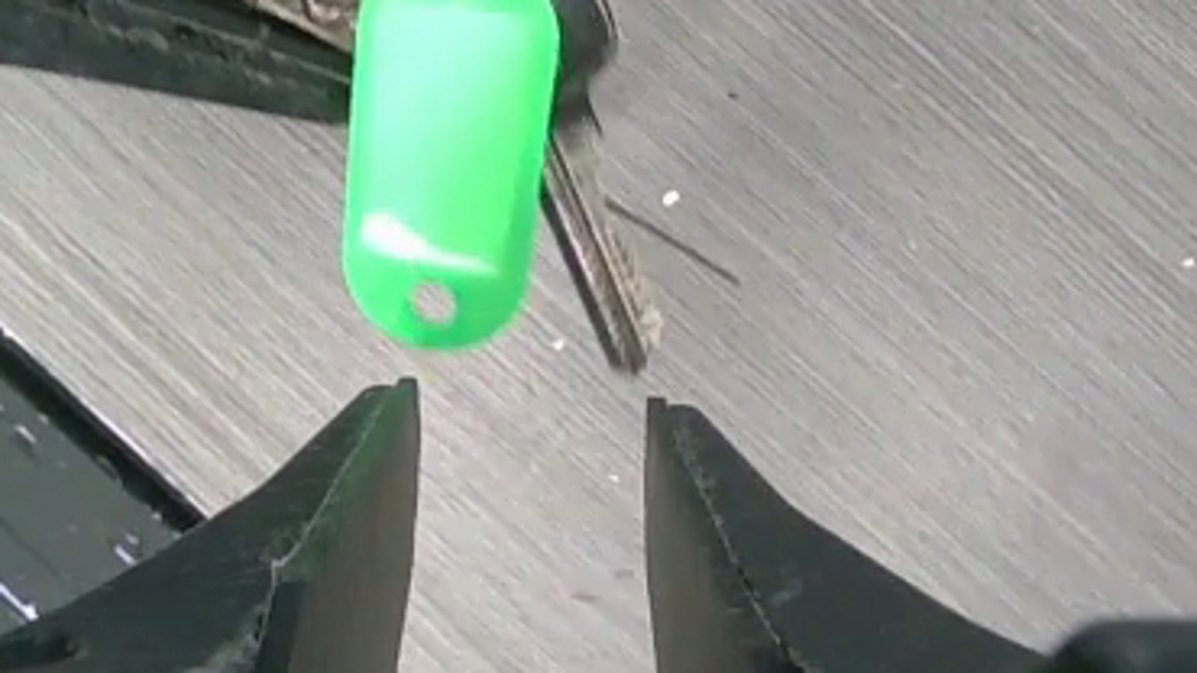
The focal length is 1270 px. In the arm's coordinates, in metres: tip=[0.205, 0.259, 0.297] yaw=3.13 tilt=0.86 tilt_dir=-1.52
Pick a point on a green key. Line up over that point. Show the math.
Green key: at (454, 85)
Spot straight below the gripper: (603, 314)
Error right in the image ≈ -0.006 m
Error up in the image ≈ 0.038 m
Image right, in the arm's axes = (cos(yaw), sin(yaw)) = (cos(3.13), sin(3.13)) = (-1.000, 0.012)
Image up, in the arm's axes = (-sin(yaw), cos(yaw)) = (-0.012, -1.000)
Move = error right × image right + error up × image up = -0.006 × (-1.000, 0.012) + 0.038 × (-0.012, -1.000) = (0.006, -0.038) m
Goal = tip + move = (0.205, 0.259) + (0.006, -0.038) = (0.211, 0.221) m
Distance to move = √(0.006² + (-0.038)²) = 0.038 m
Lined up already (within 0.02 m)? 0.038 ≥ 0.02, so no
